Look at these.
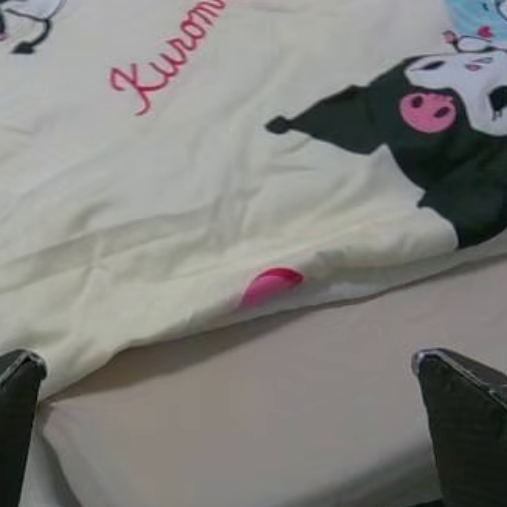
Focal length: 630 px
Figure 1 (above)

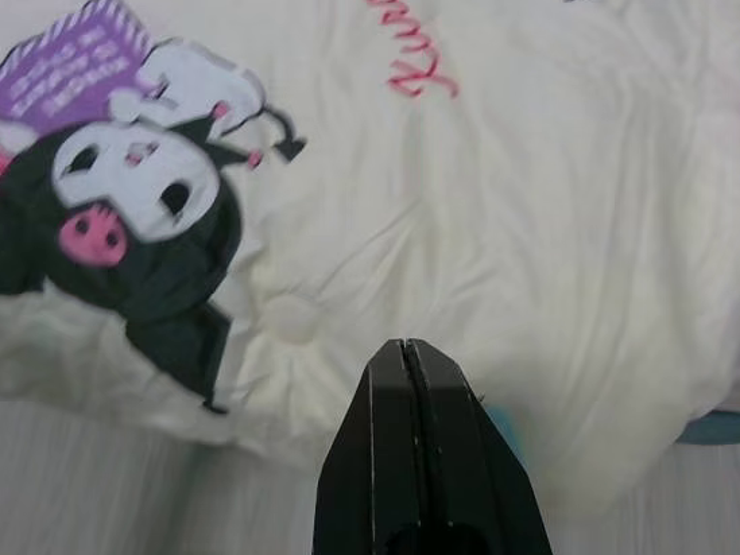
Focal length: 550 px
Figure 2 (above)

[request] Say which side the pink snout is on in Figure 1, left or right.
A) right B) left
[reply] A
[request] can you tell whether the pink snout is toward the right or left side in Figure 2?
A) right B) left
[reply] B
